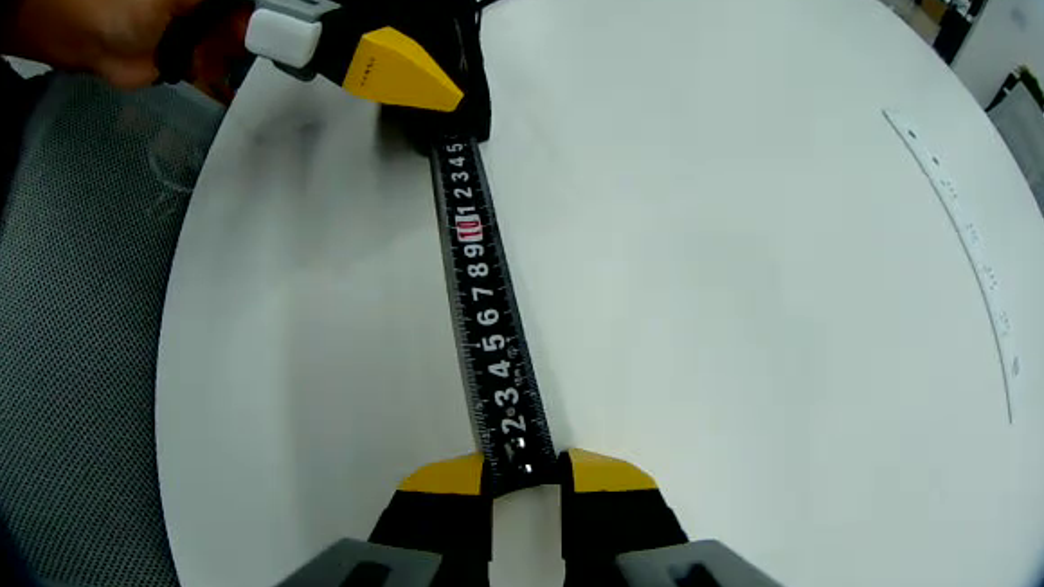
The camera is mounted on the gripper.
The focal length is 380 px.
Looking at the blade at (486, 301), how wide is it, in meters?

The blade at (486, 301) is roughly 0.022 m across.

